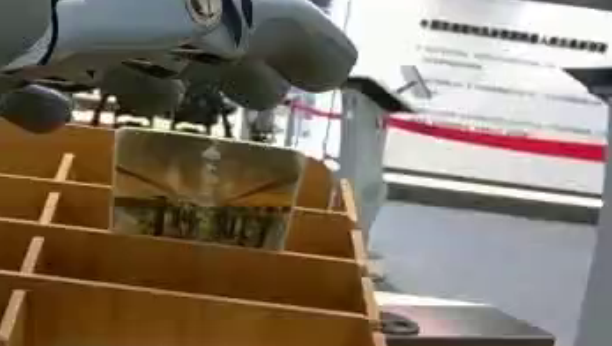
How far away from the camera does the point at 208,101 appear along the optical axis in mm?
2158

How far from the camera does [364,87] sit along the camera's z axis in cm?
346.7

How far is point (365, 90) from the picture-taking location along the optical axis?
3479 millimetres

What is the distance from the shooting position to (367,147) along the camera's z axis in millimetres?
3563
